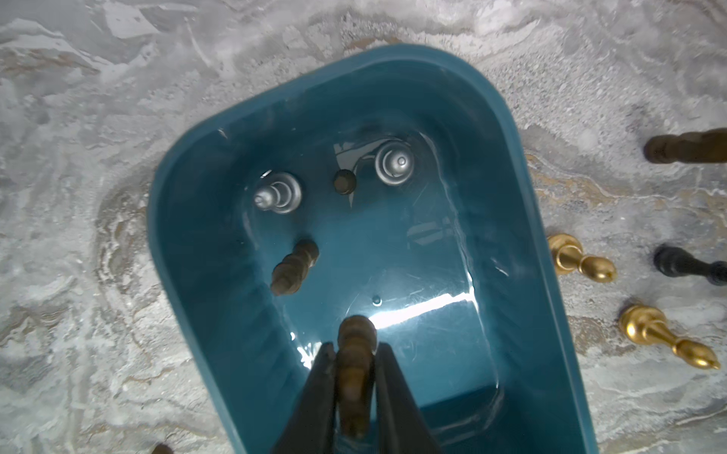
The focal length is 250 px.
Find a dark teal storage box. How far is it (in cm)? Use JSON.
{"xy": [437, 244], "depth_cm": 16.7}
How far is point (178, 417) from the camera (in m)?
0.201
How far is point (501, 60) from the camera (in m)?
0.153
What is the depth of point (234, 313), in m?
0.144
